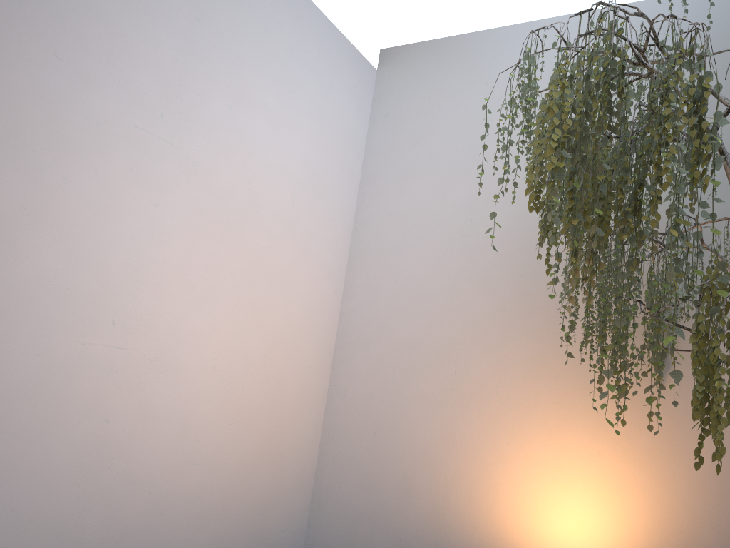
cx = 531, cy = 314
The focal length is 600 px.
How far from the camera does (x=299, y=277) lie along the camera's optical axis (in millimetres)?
3275

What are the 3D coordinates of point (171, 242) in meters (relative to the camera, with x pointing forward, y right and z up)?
(2.54, -1.54, 0.31)

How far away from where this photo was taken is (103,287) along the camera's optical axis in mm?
2273

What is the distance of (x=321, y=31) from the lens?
3435 mm

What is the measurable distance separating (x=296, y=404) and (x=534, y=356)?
132 centimetres

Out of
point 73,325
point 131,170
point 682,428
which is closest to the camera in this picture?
point 73,325

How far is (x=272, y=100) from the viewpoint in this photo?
3.08 m

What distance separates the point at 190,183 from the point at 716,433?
8.04 ft

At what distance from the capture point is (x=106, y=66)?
2.28 metres

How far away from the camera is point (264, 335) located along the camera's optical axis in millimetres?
3034

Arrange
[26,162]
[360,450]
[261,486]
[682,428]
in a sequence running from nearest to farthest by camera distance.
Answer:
[26,162] < [682,428] < [261,486] < [360,450]

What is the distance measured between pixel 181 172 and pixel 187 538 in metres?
1.59

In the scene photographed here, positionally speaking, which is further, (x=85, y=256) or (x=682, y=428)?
(x=682, y=428)

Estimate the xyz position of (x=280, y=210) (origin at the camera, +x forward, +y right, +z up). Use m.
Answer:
(3.14, -1.34, 0.55)

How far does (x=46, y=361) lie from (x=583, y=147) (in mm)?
1976

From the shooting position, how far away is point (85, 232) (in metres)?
2.21

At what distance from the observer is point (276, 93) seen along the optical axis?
10.2ft

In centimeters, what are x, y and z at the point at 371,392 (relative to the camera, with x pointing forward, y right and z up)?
(340, -92, -44)

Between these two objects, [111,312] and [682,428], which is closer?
[111,312]

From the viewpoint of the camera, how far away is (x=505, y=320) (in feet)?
10.6

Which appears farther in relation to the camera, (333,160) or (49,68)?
(333,160)

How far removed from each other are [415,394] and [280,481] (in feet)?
2.68

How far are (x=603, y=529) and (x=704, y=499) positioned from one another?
49cm
